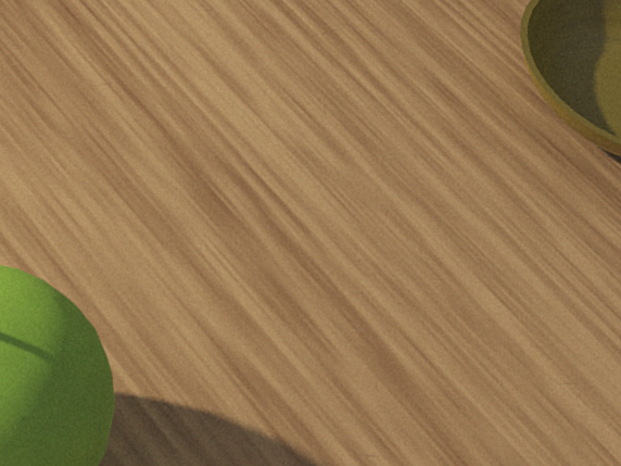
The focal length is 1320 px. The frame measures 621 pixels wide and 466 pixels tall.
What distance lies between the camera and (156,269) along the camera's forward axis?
44.9cm

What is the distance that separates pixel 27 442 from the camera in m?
0.331

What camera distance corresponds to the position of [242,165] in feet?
1.601

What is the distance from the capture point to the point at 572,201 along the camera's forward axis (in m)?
0.513

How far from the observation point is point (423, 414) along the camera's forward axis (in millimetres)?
435

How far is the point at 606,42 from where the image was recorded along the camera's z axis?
571mm

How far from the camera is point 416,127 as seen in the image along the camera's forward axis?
1.707ft

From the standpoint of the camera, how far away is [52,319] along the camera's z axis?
13.67 inches

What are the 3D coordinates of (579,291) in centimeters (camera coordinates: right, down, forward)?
(9.8, 2.1, 48.4)

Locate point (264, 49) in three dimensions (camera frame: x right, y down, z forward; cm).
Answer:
(-1.9, -7.4, 53.0)

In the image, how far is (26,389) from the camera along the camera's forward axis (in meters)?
0.332

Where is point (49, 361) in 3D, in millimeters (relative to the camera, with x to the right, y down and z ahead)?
(-67, 33, 338)
